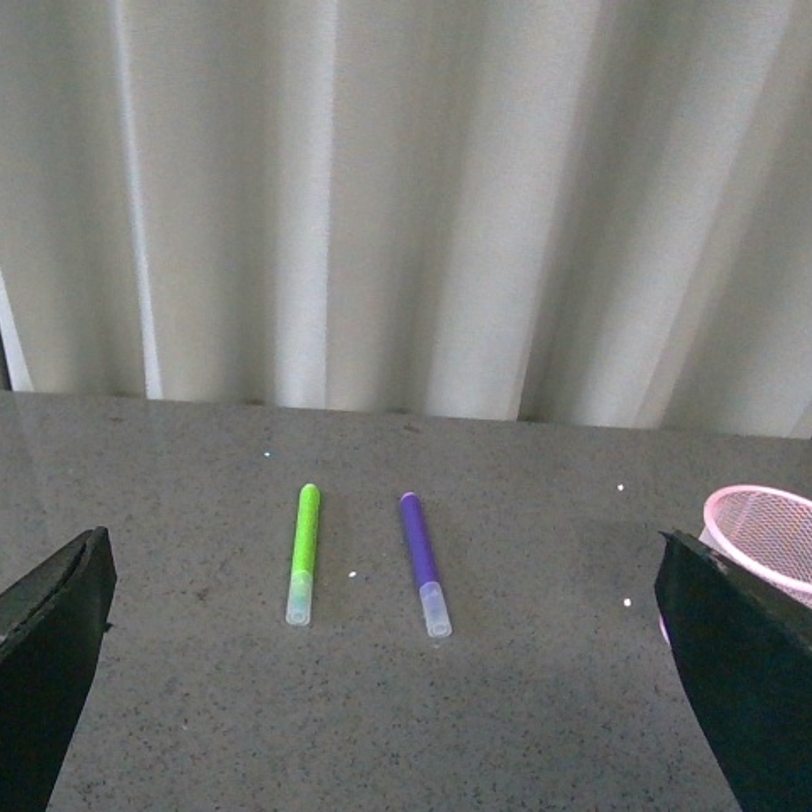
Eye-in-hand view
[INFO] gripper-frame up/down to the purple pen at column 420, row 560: 262 millimeters down
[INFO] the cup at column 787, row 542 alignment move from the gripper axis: 297 millimeters right and 219 millimeters down
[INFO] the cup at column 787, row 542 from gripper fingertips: 450 millimeters
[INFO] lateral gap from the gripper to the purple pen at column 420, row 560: 65 millimeters right
